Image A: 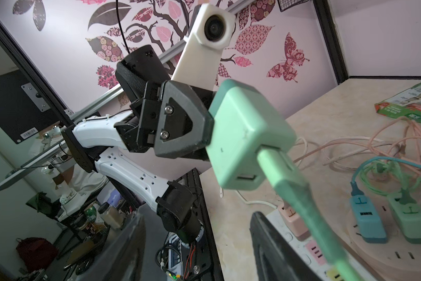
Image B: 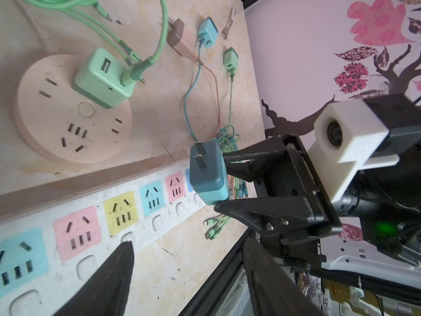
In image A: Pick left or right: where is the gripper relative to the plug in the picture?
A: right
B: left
B: left
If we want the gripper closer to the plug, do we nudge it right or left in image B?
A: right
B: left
B: left
